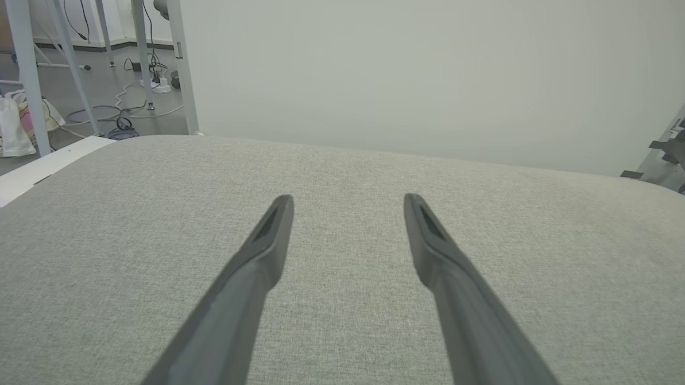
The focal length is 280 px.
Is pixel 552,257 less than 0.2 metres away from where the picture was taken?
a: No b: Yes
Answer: a
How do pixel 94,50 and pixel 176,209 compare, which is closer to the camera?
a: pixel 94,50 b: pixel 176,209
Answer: b
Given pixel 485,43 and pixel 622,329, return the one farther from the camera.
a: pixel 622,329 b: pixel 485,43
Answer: b
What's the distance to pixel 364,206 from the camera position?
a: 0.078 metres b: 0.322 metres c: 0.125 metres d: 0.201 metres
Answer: b
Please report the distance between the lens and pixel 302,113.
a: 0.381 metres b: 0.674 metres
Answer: b
